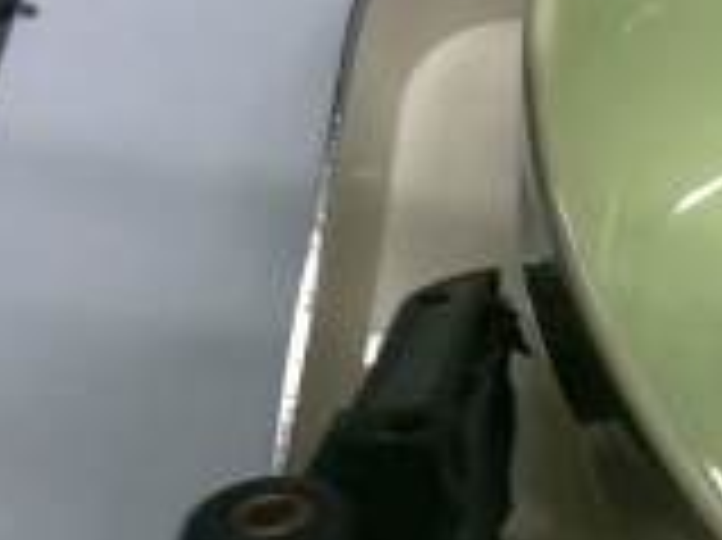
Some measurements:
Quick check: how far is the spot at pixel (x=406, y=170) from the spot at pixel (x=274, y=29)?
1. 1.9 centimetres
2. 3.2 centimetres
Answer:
2
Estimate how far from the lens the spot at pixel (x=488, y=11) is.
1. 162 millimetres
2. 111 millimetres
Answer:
1
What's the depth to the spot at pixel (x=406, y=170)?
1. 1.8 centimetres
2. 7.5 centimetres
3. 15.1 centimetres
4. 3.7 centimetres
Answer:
3
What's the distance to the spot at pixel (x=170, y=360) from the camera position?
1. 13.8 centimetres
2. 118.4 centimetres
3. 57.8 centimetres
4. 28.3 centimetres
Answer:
1
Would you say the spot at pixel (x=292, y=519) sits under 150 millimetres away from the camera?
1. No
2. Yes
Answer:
2
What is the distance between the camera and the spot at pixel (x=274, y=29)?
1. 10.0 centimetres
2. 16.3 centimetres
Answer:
2
